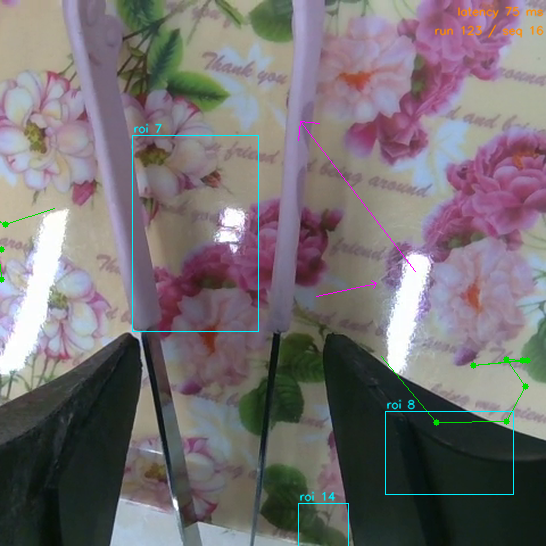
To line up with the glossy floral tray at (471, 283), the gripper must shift right.
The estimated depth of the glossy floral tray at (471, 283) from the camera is 14.8 cm.
